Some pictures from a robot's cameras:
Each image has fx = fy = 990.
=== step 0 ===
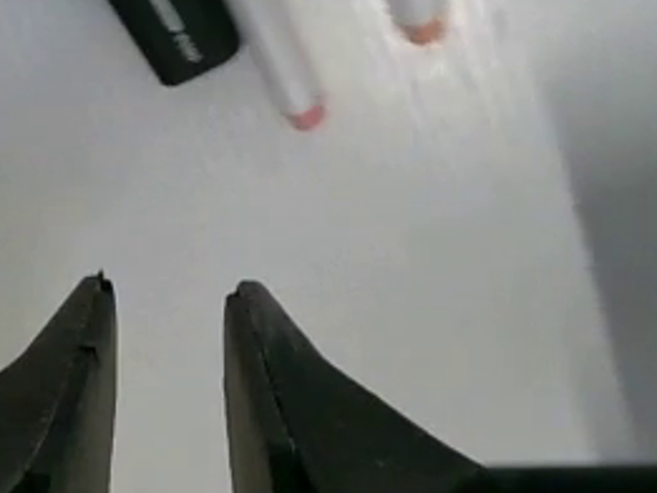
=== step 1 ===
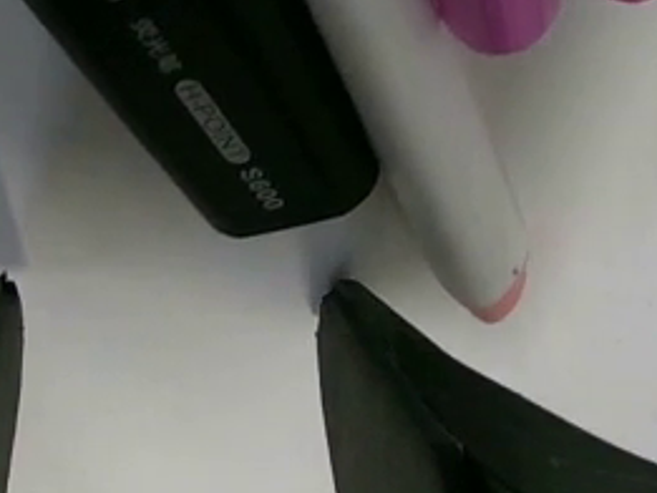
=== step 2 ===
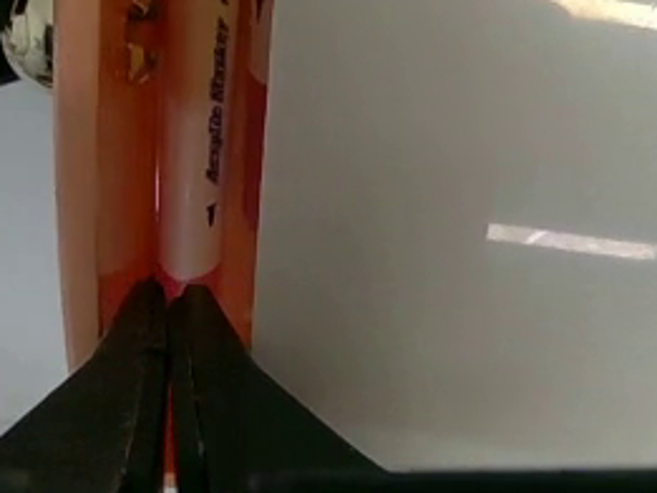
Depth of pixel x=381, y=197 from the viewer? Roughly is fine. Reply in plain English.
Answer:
Pixel x=381, y=197 appears at a camera distance of 14 centimeters.
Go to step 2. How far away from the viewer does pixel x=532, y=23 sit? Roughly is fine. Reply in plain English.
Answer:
Pixel x=532, y=23 is at a depth of 14 centimeters.
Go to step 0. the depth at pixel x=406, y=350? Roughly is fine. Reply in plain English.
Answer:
The distance between the lens and pixel x=406, y=350 is 31 centimeters.
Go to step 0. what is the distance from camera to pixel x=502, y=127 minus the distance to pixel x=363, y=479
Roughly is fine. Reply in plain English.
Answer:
Behind pixel x=363, y=479, at a greater camera distance, sits pixel x=502, y=127, by 19 centimeters.
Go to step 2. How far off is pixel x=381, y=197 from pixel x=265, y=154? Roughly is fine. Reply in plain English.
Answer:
The direct distance between pixel x=265, y=154 and pixel x=381, y=197 works out to 2 centimeters.
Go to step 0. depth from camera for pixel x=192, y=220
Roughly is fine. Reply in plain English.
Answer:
The estimated depth of pixel x=192, y=220 from the camera is 28 centimeters.
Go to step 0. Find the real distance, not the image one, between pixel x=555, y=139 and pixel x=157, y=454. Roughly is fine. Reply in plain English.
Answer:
Going straight from pixel x=555, y=139 to pixel x=157, y=454 covers 16 centimeters.
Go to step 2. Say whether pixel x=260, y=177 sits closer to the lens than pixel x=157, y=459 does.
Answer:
no
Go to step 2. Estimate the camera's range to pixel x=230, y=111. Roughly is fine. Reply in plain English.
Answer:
Seen from the camera, pixel x=230, y=111 lies at a depth of 14 centimeters.
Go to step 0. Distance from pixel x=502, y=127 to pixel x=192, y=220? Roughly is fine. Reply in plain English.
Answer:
Pixel x=192, y=220 and pixel x=502, y=127 sit about 9 centimeters from each other.
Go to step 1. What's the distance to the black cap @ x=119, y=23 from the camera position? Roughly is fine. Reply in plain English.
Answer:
The distance from the camera to the black cap @ x=119, y=23 is 10 centimeters.
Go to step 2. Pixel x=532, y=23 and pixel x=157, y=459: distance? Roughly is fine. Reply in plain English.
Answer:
The distance separating pixel x=532, y=23 and pixel x=157, y=459 is roughly 8 centimeters.
